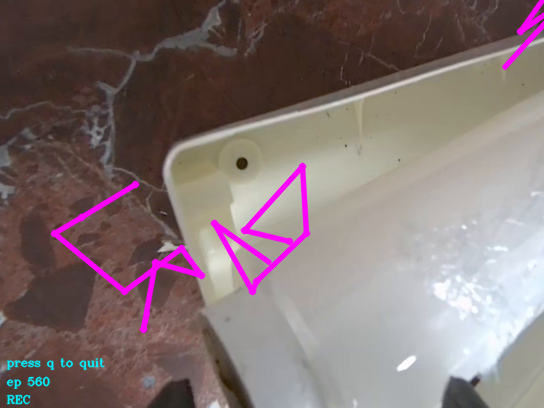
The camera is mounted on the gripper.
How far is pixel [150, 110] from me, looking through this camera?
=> Approximately 17 cm.
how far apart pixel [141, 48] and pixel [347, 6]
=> Approximately 9 cm.
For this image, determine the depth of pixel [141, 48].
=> Approximately 17 cm.
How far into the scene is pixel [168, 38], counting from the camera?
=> Approximately 17 cm.
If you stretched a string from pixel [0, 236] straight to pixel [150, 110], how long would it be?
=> Approximately 7 cm.
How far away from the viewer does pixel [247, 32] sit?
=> Approximately 18 cm.
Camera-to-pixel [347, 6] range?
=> Approximately 18 cm.
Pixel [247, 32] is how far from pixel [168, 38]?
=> Approximately 3 cm.
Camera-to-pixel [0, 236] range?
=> Approximately 17 cm.
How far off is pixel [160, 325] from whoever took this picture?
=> Approximately 18 cm.
